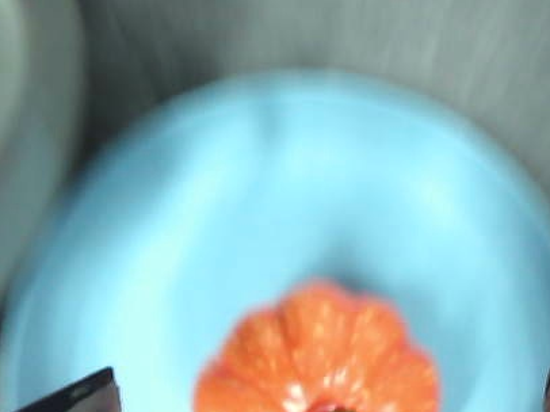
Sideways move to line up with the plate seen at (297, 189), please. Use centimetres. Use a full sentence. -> With respect to the gripper tips, the lateral displacement of the plate seen at (297, 189) is 1.4 centimetres to the left.
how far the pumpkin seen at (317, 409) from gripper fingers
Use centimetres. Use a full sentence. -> The distance from the fingertips to the pumpkin seen at (317, 409) is 4.4 centimetres.
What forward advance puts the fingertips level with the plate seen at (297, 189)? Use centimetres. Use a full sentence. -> The remaining forward travel before the fingers are even with the plate seen at (297, 189) is 11.9 centimetres.
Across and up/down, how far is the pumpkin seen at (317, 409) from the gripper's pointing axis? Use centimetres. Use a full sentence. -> The gripper should go 0.5 centimetres to the left and 2.9 centimetres down.
